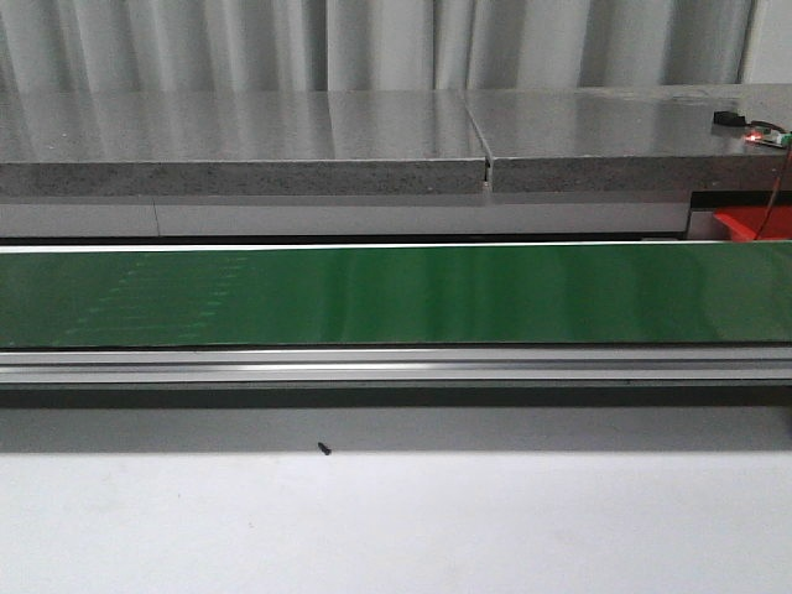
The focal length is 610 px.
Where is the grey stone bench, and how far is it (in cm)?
(597, 161), 63.4 cm
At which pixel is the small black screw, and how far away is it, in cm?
(327, 451), 36.1 cm
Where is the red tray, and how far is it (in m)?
(743, 219), 0.661 m
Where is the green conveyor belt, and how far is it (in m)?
(708, 292), 0.388 m
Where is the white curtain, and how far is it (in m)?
(47, 46), 1.271 m
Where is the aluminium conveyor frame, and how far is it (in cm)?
(583, 364), 34.5 cm
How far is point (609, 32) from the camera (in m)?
1.26
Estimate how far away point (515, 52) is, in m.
1.26
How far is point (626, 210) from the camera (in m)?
0.68
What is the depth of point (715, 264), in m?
0.43
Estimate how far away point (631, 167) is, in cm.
63.5
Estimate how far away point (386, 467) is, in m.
0.35
